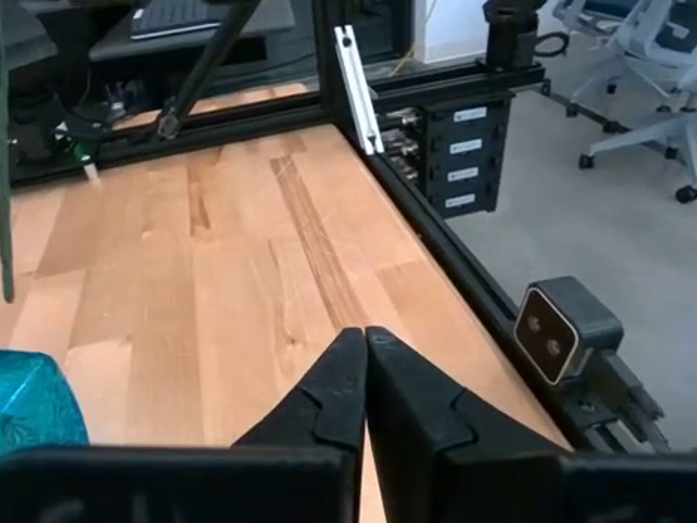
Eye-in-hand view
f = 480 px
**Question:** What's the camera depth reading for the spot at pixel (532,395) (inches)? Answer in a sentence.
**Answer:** The camera depth at the spot at pixel (532,395) is 11.4 inches.

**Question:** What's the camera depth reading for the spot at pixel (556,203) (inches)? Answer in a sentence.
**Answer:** The camera depth at the spot at pixel (556,203) is 75.1 inches.

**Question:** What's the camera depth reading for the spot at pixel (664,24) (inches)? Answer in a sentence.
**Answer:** The camera depth at the spot at pixel (664,24) is 70.3 inches.

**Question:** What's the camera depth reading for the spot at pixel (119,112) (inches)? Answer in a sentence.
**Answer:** The camera depth at the spot at pixel (119,112) is 25.2 inches.

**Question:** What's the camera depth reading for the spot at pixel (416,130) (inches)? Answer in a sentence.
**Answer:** The camera depth at the spot at pixel (416,130) is 26.0 inches.

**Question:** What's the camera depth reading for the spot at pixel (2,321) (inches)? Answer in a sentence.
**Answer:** The camera depth at the spot at pixel (2,321) is 14.1 inches.

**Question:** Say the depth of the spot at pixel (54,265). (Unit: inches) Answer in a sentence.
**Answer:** In this image, the depth of the spot at pixel (54,265) is roughly 16.2 inches.

